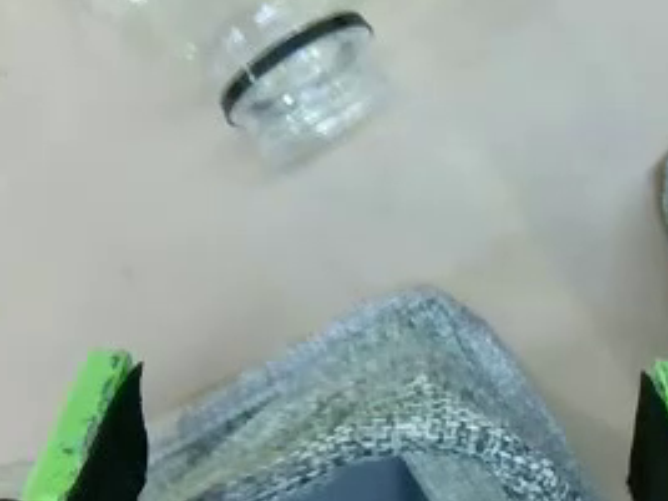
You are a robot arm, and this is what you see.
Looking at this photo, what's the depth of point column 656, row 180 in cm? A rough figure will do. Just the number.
24
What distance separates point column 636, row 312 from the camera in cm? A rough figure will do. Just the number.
24
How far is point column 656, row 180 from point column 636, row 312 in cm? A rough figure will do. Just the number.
4
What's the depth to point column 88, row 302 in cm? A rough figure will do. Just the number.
26
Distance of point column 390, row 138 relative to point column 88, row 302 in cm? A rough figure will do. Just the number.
10
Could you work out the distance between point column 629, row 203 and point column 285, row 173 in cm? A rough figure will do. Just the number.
10
